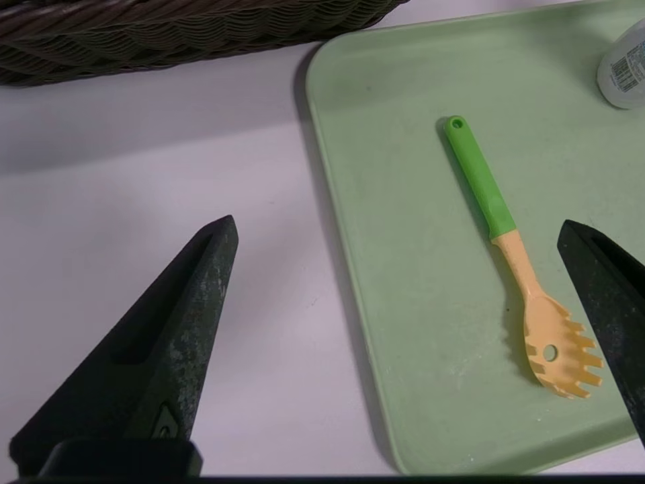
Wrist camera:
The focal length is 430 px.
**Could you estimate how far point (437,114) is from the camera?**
Approx. 0.261 metres

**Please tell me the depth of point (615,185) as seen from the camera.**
Approx. 0.260 metres

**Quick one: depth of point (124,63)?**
Approx. 0.243 metres

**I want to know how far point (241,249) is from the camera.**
Approx. 0.246 metres

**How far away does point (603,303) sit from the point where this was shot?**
Approx. 0.095 metres

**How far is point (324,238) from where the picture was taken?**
Approx. 0.249 metres

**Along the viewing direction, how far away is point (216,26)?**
Approx. 0.213 metres

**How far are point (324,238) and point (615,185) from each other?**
Approx. 0.189 metres

